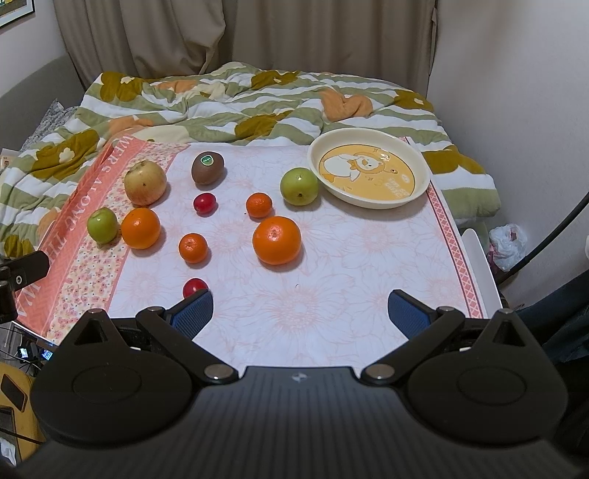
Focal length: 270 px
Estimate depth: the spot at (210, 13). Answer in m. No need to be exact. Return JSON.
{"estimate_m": 1.00}
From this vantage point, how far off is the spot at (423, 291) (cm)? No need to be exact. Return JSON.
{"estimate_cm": 31}
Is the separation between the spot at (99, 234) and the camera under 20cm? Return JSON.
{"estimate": false}
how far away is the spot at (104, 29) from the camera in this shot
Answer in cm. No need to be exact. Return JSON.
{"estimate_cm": 96}
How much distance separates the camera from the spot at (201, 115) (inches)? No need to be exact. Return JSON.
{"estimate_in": 38}
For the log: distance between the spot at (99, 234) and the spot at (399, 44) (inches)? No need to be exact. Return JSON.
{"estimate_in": 63}
